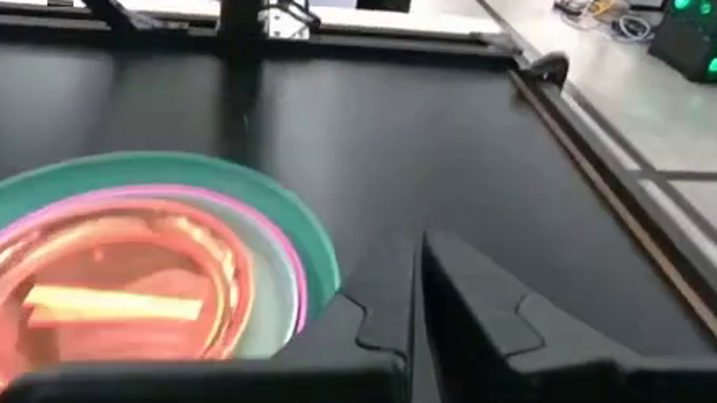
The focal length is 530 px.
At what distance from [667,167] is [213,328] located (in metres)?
2.444

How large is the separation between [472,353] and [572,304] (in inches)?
13.09

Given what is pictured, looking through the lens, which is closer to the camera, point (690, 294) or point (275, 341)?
point (275, 341)

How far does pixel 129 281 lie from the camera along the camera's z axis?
1.002 feet

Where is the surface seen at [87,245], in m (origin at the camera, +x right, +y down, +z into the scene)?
(-0.159, 0.026, 0.312)

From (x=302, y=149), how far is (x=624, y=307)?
28.8cm

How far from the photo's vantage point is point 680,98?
2872 mm

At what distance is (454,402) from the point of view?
0.085m

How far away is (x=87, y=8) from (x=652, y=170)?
2.250 m

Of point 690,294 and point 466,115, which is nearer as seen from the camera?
point 690,294

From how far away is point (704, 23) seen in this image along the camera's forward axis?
3.039 meters

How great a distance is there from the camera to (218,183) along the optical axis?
36.0cm

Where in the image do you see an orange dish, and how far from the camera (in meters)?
[118, 304], 0.295 meters

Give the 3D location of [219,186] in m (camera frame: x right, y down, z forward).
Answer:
(-0.093, -0.010, 0.357)

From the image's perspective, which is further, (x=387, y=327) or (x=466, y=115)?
(x=466, y=115)

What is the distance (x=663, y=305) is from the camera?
38.4 centimetres

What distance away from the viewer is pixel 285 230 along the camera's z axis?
33.1 cm

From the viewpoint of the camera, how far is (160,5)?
691 mm
